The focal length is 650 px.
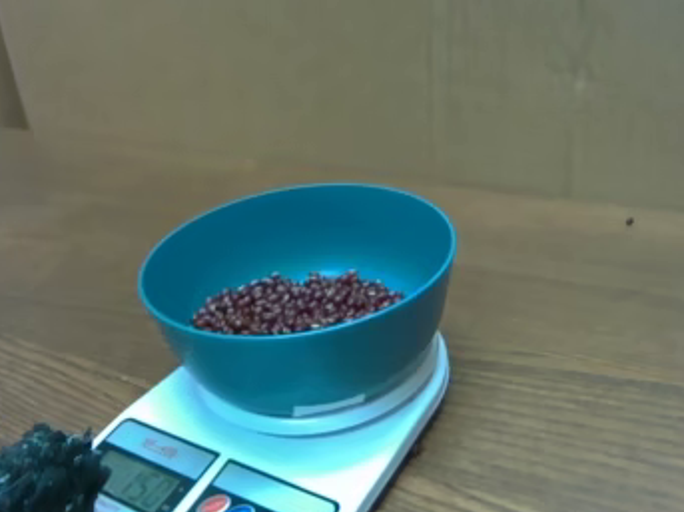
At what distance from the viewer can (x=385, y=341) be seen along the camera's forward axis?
0.989 ft

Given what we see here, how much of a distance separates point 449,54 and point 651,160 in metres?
0.218

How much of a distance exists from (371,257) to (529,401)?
0.440 ft

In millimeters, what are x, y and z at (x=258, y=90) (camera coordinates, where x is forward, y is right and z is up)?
(766, -96, 195)

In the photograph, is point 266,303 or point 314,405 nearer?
point 314,405

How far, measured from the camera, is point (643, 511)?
0.300 meters

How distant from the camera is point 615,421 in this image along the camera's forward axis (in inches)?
13.93

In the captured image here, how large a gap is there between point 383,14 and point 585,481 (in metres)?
0.486

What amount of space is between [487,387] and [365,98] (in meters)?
0.398

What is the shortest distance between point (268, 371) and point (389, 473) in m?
0.084

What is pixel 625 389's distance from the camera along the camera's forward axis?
374mm

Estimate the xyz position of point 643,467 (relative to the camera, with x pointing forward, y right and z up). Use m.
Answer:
(0.322, 0.156, -0.109)

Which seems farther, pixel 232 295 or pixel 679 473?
pixel 232 295

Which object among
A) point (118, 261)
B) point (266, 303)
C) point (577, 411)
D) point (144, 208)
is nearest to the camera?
point (577, 411)

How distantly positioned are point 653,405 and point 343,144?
46.7 cm

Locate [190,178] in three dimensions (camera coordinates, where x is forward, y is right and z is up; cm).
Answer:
(77.1, -17.3, 9.1)

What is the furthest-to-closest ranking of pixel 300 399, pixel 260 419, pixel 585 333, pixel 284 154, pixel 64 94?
1. pixel 64 94
2. pixel 284 154
3. pixel 585 333
4. pixel 260 419
5. pixel 300 399

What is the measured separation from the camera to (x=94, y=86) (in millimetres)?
907

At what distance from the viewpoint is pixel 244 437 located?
0.348 m

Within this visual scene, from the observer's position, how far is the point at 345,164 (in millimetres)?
747

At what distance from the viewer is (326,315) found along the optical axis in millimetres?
387

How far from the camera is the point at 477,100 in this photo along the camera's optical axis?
629 millimetres

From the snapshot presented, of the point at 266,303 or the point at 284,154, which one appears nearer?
the point at 266,303
